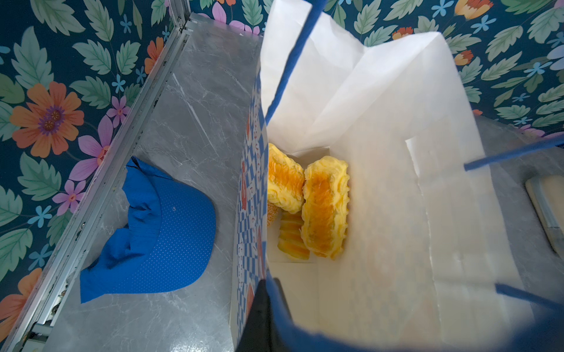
(1) How far are the gripper fingertips from the blue cap at (158, 231), in millimetres? No need to be exact. Answer in a sentence.
Solution: The separation between the fingertips and the blue cap at (158, 231) measures 272 mm.
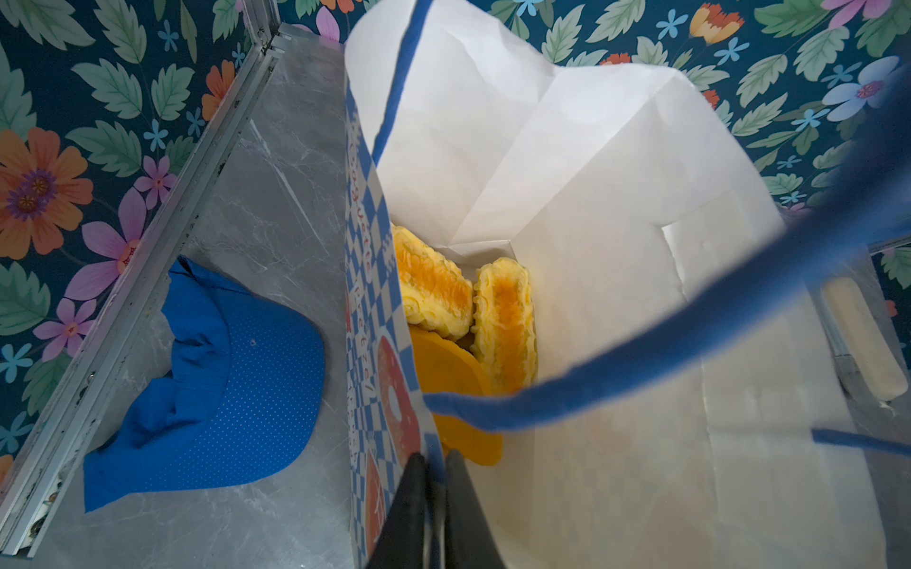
(2) How far are the gripper fingertips from the paper bag at (566, 171), in millimetres? No need to be exact. Answer in a sentence.
Solution: The separation between the fingertips and the paper bag at (566, 171) measures 211 mm.
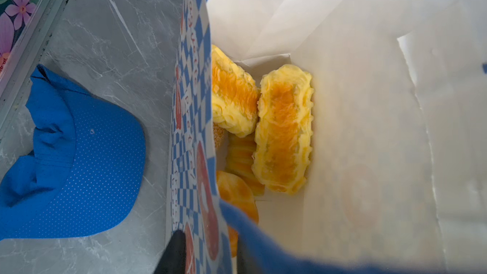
(3) How far are the gripper fingertips from the blue cap at (67, 156), in millimetres? No need to be exact. Answer in a sentence.
Solution: The separation between the fingertips and the blue cap at (67, 156) measures 263 mm.
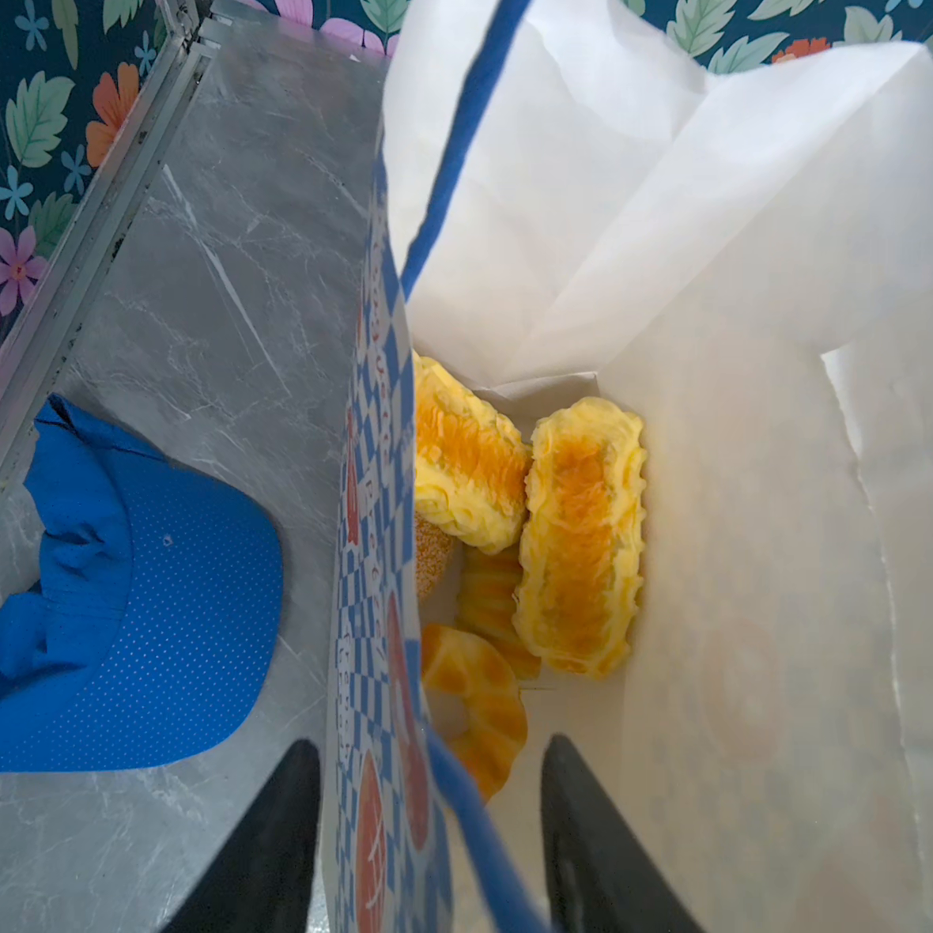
(4) How far are the gripper fingertips from the blue cap at (116, 594), in millimetres? No need to be exact. Answer in a sentence.
Solution: The separation between the fingertips and the blue cap at (116, 594) measures 268 mm.
